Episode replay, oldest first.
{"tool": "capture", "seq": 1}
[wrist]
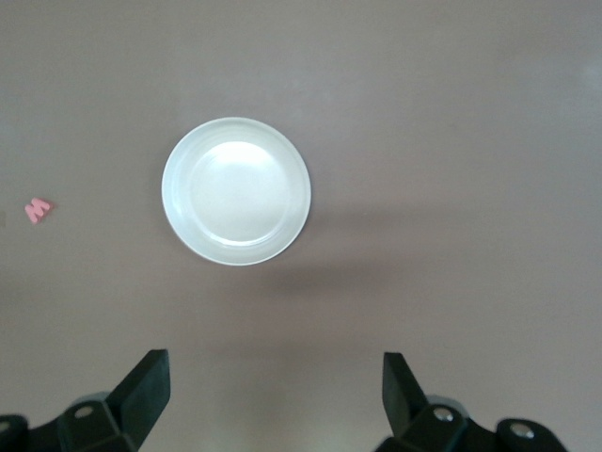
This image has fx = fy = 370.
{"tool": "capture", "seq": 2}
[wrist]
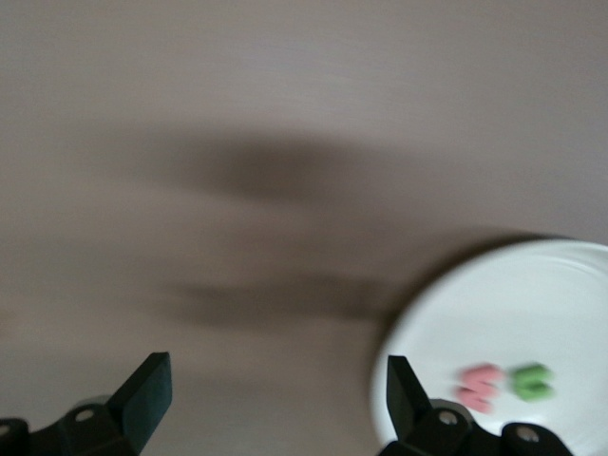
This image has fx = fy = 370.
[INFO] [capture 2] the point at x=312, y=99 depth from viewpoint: 8.1 inches
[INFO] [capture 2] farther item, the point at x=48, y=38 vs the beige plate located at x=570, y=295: The beige plate located at x=570, y=295
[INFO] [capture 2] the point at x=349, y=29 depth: 7.7 inches
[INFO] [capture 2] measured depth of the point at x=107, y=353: 9.7 inches
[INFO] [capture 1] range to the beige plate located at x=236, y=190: 19.9 inches
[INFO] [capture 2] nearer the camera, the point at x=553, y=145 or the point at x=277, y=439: The point at x=553, y=145
